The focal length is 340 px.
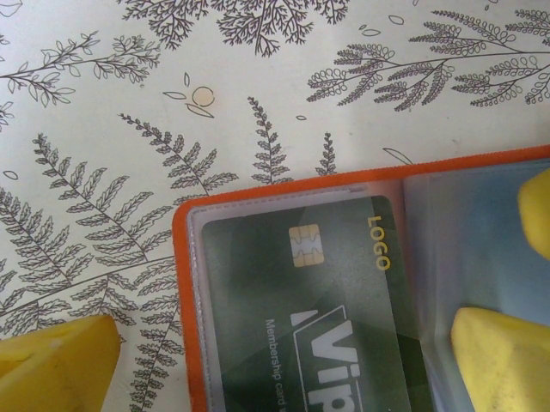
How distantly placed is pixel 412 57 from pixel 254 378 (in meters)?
0.114

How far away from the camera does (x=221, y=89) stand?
11.3cm

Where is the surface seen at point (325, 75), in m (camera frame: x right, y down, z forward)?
(0.016, -0.044, 0.113)

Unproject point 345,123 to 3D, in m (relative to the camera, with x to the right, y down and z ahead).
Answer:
(0.022, -0.028, 0.111)

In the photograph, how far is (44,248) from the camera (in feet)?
0.347

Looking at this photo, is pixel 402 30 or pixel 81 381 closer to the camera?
pixel 81 381

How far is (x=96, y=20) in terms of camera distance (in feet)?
0.383

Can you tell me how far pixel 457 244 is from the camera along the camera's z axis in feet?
0.320

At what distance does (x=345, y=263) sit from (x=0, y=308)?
0.107 metres

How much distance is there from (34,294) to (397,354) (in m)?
0.111

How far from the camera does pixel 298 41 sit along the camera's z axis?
0.115 metres

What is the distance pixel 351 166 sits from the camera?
0.109m

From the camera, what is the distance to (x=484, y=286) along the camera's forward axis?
0.096 meters

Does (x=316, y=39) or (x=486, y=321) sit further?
(x=316, y=39)

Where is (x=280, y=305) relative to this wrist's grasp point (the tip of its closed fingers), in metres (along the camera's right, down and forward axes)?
(-0.001, -0.007, 0.000)

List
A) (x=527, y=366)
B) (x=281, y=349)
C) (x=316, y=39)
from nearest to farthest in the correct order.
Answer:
(x=527, y=366), (x=281, y=349), (x=316, y=39)

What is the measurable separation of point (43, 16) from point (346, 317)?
0.471 ft

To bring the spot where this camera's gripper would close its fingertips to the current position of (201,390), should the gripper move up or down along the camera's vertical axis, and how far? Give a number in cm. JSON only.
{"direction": "down", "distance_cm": 1.9}

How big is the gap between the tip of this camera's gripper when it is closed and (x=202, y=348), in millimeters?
25

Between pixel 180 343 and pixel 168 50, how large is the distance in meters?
0.097

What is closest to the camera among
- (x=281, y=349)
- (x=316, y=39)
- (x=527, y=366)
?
(x=527, y=366)

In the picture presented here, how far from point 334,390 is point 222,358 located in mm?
33

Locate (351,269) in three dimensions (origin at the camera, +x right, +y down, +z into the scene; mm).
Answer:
(21, 18, 94)

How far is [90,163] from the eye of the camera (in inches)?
4.31

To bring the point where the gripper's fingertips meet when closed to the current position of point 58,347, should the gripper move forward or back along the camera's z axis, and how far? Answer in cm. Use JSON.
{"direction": "back", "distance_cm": 2.1}

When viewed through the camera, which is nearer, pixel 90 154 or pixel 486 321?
pixel 486 321

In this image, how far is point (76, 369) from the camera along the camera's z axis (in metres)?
0.077
